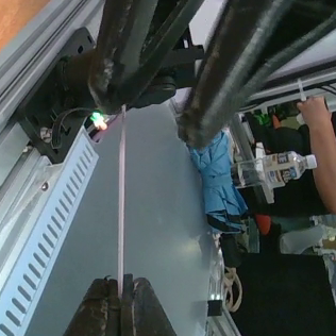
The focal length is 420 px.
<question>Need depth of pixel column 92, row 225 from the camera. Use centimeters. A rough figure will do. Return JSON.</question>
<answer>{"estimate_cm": 45}</answer>
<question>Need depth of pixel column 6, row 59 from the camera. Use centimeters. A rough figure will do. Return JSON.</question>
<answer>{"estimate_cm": 37}</answer>
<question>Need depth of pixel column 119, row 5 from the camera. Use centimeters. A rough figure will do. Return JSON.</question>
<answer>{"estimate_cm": 9}</answer>
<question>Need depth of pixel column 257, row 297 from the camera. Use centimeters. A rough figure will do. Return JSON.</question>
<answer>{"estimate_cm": 146}</answer>
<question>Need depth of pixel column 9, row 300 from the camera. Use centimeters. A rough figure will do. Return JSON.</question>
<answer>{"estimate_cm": 31}</answer>
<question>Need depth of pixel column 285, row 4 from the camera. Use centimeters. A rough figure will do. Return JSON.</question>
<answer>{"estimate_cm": 9}</answer>
